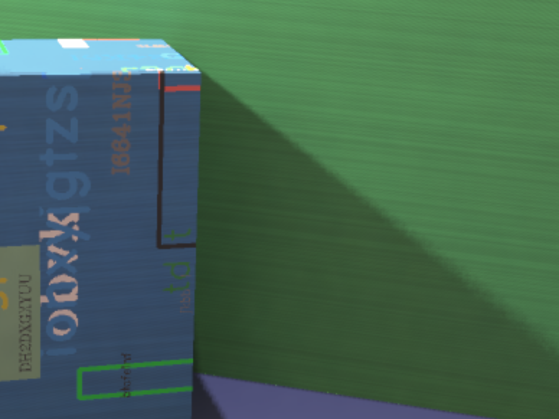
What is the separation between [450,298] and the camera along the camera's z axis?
0.514m

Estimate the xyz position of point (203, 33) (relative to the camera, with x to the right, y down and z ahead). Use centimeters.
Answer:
(-2.8, -6.4, 51.5)

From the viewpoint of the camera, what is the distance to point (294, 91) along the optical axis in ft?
1.675

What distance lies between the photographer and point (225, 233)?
1.750 feet

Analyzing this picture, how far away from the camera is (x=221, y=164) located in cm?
52.6

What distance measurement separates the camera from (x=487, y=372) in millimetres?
518

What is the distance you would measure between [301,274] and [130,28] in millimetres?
111

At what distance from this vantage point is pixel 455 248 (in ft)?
1.669

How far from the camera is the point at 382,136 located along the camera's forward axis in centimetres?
50.5

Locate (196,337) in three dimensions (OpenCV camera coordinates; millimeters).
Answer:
(-32, 50, 548)

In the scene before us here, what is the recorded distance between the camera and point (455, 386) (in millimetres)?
523

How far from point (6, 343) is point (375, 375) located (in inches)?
5.54

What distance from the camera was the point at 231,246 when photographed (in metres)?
0.534

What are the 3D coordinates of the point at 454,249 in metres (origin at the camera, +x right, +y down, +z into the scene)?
(0.063, 0.015, 0.509)
